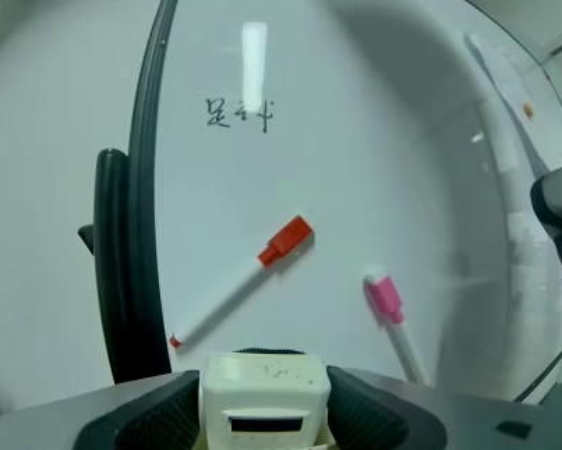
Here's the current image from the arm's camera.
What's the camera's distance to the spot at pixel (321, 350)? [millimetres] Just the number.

123

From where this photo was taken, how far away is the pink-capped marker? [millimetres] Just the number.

130

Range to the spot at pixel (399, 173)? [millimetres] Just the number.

158

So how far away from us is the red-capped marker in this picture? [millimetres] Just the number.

121

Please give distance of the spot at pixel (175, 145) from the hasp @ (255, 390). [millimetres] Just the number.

Hasp not visible.

